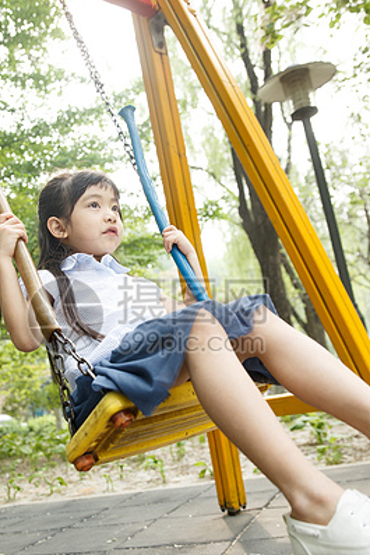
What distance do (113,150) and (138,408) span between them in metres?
7.59

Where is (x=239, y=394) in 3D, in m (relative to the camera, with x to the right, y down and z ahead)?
(0.11, 0.24, 1.25)

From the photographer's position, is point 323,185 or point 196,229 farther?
point 323,185

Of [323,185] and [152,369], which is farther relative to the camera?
[323,185]

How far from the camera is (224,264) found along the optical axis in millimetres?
12935

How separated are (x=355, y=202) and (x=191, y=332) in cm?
1092

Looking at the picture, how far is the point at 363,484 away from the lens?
314cm

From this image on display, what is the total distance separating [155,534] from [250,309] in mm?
1802

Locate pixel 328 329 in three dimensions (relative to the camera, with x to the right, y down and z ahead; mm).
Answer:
(433, 158, 1884)

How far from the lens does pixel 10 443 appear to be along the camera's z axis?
7.77m

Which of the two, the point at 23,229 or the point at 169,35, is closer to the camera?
the point at 23,229

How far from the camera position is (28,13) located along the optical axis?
845 cm

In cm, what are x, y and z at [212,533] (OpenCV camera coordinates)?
(12, 113, 267)

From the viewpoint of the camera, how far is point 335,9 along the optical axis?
16.1 ft

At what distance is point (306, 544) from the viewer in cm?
113

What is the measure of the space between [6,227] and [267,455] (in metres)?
0.97

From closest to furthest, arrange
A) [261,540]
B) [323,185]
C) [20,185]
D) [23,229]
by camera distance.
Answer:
1. [23,229]
2. [261,540]
3. [323,185]
4. [20,185]

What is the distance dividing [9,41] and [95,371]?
8.06m

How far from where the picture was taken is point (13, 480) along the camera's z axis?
5.65 m

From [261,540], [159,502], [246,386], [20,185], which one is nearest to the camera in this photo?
[246,386]

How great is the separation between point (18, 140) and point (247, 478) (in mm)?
5788

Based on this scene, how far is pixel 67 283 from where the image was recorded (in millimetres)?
1898

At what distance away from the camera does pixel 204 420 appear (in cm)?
171
